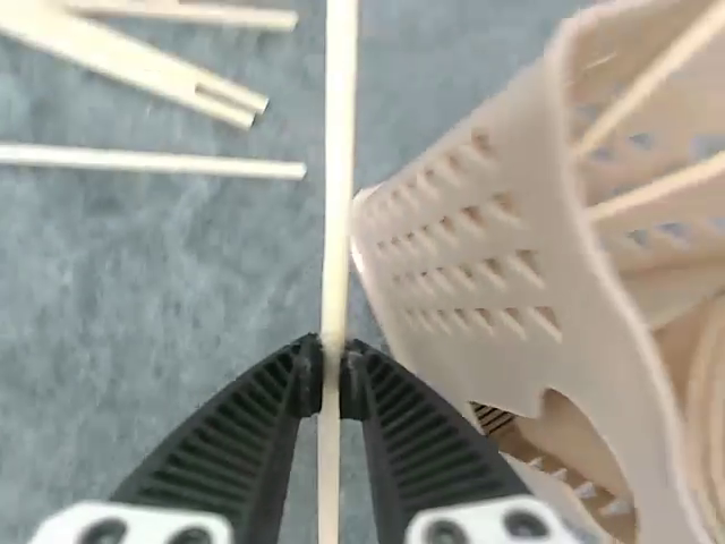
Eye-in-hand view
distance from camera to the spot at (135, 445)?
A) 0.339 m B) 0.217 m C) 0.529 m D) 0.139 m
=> B)
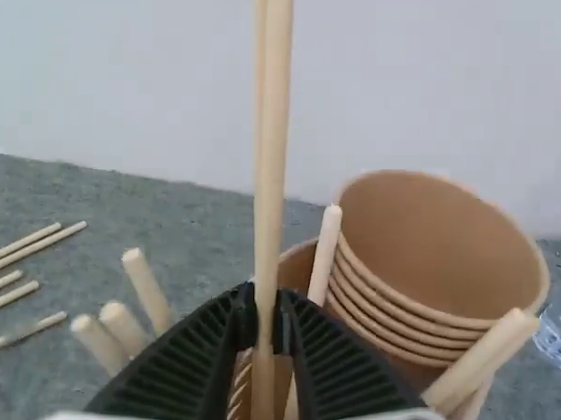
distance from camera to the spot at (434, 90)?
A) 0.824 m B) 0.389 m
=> B)
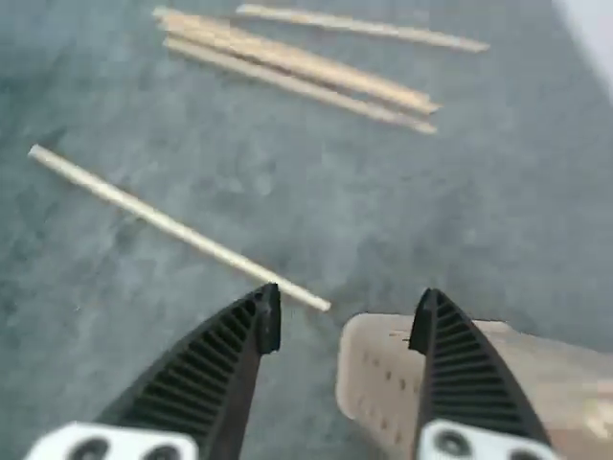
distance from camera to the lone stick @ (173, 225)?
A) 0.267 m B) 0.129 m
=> A)
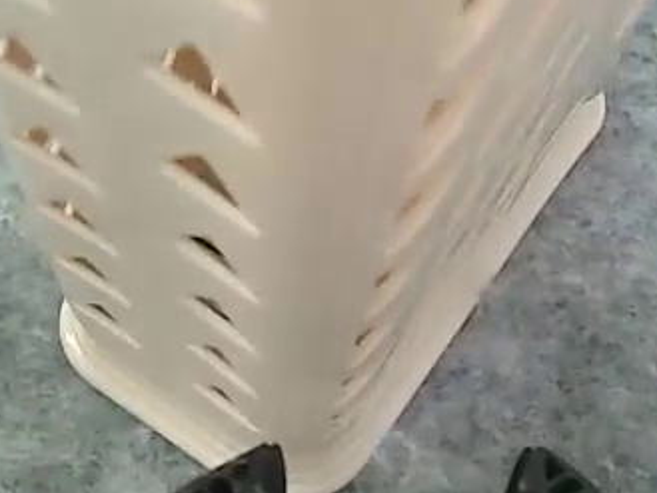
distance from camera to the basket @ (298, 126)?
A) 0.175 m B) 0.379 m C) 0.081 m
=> C)
